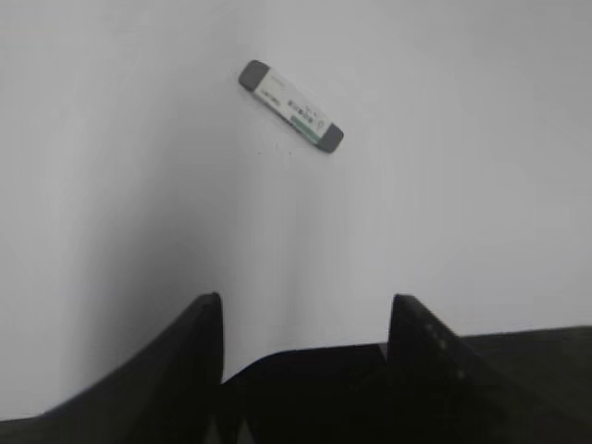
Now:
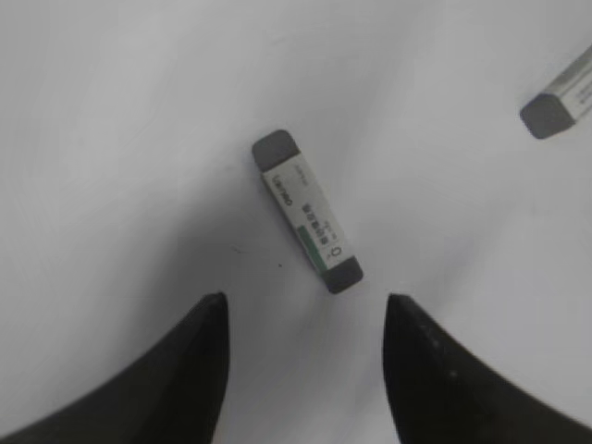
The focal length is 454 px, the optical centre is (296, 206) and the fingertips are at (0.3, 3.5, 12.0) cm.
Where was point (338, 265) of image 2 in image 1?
[325, 133]
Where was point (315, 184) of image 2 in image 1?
[289, 84]
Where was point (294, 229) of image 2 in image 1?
[288, 120]
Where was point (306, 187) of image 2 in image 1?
[284, 88]
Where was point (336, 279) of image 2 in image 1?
[328, 142]
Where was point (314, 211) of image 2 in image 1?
[296, 103]
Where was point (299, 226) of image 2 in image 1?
[291, 116]
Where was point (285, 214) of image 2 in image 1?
[278, 112]
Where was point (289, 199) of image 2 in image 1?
[277, 100]
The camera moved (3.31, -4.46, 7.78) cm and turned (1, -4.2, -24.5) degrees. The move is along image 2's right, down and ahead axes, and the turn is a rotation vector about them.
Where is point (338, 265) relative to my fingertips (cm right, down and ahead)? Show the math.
In image 1: (325, 133)
Lens distortion: small
Corrected for the turn = (325, 133) rotated by (-1, 4.2, 24.5) degrees = (384, 166)
Disparity in y = 166 - 265 = -99 px
Pixels from centre = 166 - 206 = -40 px
Depth = (focal length * move down - pixels from centre * move ahead) / disparity = (454 * (-4.46) - (-40) * 7.78) / (-99) = (-2024.84 - (-311.2)) / (-99) = -1713.64 / (-99) = 17.3 cm
Right of the camera = (x - centre x) * depth / focal length = (338 - 296) * 17.3 / 454 = 1.6 cm
Down from the camera = (y - centre y) * depth / focal length = (265 - 206) * 17.3 / 454 = 2.2 cm
Offset = (right, down, depth) - fingertips = (1.6, 2.2, 17.3) - (0.3, 3.5, 12.0) = (1.3, -1.3, 5.3) cm
Between the fingers? no
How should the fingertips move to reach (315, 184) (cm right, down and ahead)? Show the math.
In image 1: (289, 84)
Lens distortion: small
Corrected for the turn = (289, 84) rotated by (-1, 4.2, 24.5) degrees = (371, 107)
Disparity in y = 107 - 184 = -77 px
Pixels from centre = 107 - 206 = -99 px
Depth = (focal length * move down - pixels from centre * move ahead) / disparity = (454 * (-4.46) - (-99) * 7.78) / (-77) = (-2024.84 - (-770.22)) / (-77) = -1254.62 / (-77) = 16.3 cm
Right of the camera = (x - centre x) * depth / focal length = (315 - 296) * 16.3 / 454 = 0.7 cm
Down from the camera = (y - centre y) * depth / focal length = (184 - 206) * 16.3 / 454 = -0.8 cm
Offset = (right, down, depth) - fingertips = (0.7, -0.8, 16.3) - (0.3, 3.5, 12.0) = (0.4, -4.3, 4.3) cm
Between the fingers? no
